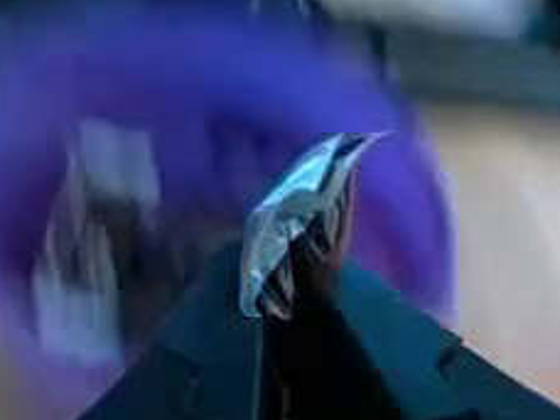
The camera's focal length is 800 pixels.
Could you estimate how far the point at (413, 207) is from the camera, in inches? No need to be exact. Maybe 10 inches.
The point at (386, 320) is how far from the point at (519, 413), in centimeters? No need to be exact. approx 2 centimeters
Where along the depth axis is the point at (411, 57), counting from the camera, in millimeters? Looks like 468 millimeters.
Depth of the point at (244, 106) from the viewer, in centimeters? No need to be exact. Close to 29 centimeters.
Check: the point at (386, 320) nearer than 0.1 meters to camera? Yep.
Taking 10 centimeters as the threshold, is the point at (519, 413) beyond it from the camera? Nope.
